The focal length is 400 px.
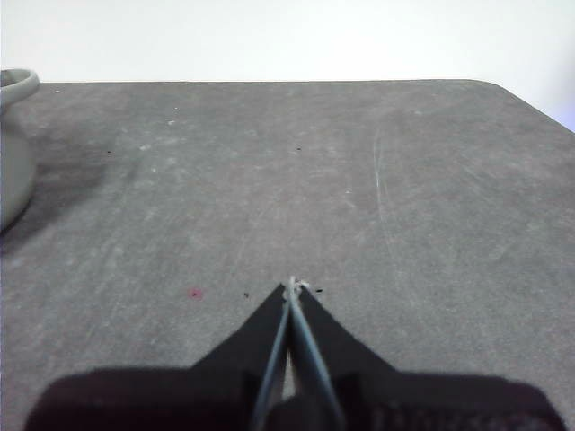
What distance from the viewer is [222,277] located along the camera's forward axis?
0.306 metres

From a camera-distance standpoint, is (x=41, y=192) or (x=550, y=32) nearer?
(x=41, y=192)

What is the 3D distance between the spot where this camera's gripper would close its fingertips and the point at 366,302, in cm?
16.6

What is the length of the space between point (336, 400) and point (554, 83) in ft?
2.895

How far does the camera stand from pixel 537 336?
0.872 feet

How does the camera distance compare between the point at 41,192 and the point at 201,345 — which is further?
the point at 41,192

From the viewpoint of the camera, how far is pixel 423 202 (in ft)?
1.315

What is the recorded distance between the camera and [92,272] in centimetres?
30.8

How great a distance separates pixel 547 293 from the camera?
298mm

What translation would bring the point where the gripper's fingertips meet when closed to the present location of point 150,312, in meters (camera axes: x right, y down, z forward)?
(-0.098, 0.041, 0.142)

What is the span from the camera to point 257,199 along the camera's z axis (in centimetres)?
39.9

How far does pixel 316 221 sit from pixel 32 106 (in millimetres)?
499

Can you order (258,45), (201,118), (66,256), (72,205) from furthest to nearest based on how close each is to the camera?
1. (258,45)
2. (201,118)
3. (72,205)
4. (66,256)

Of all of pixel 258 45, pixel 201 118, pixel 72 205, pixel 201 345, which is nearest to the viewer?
pixel 201 345

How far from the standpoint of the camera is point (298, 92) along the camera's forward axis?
0.689 meters

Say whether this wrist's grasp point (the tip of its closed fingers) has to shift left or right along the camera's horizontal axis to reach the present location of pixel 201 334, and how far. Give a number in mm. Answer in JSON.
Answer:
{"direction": "left", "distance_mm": 60}

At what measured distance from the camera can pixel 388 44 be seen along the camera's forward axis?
702mm

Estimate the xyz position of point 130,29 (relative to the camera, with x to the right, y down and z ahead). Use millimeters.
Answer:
(-266, -301, 662)

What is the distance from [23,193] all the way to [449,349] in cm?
35.2

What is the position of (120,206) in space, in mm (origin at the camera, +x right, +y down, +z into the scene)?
(-164, -8, 384)

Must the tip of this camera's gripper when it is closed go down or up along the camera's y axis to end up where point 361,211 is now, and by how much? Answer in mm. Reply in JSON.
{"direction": "up", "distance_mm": 28}

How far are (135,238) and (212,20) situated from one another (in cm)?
46.3

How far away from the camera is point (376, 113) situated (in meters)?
0.609

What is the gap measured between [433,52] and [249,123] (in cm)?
37.6

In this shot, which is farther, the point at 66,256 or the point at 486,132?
the point at 486,132

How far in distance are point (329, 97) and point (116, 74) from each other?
368 mm

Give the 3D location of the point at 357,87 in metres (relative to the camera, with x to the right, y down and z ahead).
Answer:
(0.110, -0.224, 0.715)
